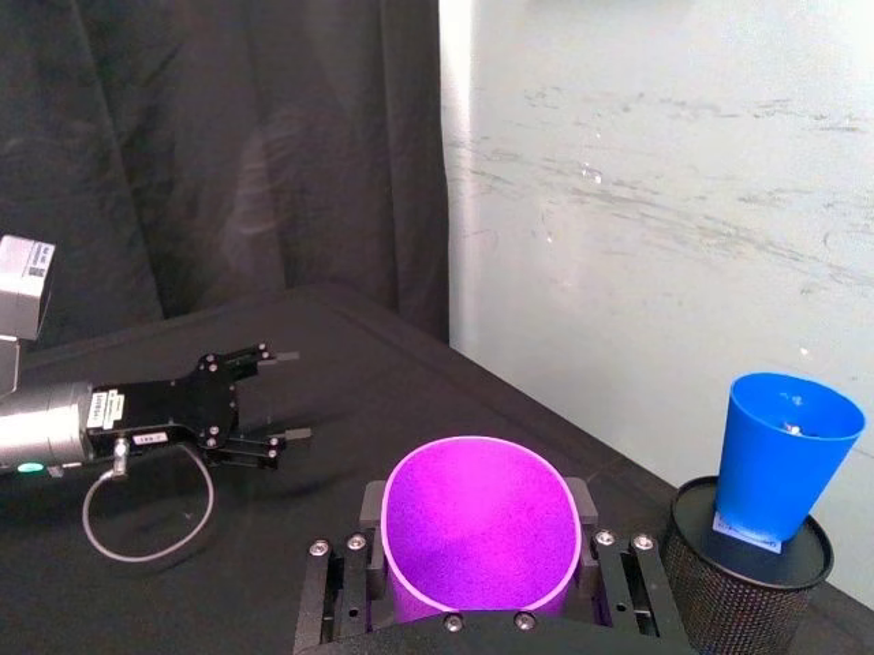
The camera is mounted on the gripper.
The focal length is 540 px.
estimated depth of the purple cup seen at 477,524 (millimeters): 168
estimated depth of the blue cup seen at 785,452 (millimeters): 269
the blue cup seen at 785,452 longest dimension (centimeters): 10.3
